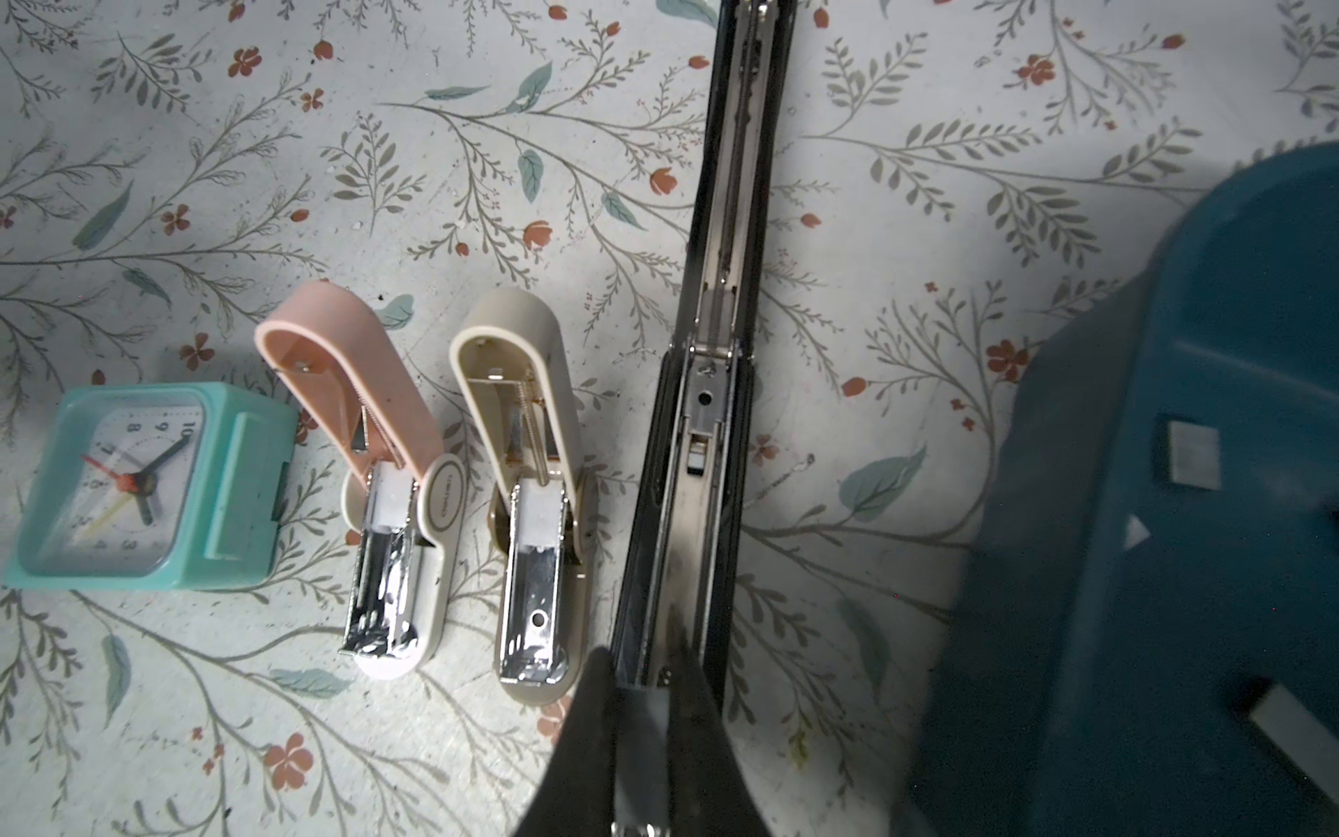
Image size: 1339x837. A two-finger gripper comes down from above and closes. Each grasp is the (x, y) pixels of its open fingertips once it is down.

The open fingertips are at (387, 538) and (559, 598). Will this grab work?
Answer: No

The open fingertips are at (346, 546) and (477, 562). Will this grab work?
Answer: Yes

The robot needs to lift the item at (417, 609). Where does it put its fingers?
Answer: [[321, 560], [427, 309]]

